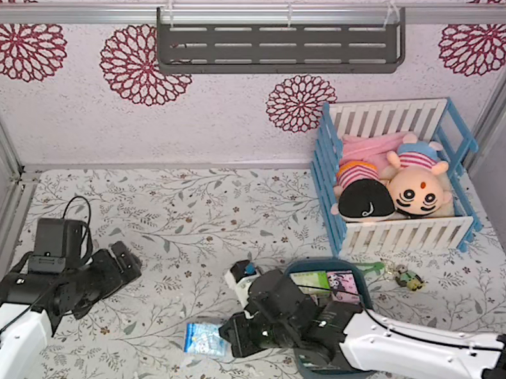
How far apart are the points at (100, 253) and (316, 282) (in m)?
0.440
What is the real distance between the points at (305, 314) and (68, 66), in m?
0.763
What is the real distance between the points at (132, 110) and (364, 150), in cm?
56.5
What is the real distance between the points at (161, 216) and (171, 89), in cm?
29.9
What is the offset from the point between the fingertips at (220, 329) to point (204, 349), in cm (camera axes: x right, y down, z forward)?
-2.8, 3.5, -0.6
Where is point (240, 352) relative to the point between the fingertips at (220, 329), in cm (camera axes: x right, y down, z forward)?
3.0, 0.9, -10.9
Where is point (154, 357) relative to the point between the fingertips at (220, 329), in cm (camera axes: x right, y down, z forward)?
-12.7, 7.3, 7.4
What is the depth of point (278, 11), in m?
0.935
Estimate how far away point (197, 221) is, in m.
1.135
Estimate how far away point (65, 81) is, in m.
1.089
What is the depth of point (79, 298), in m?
0.671
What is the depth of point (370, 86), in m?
1.116
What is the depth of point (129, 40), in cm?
101.6
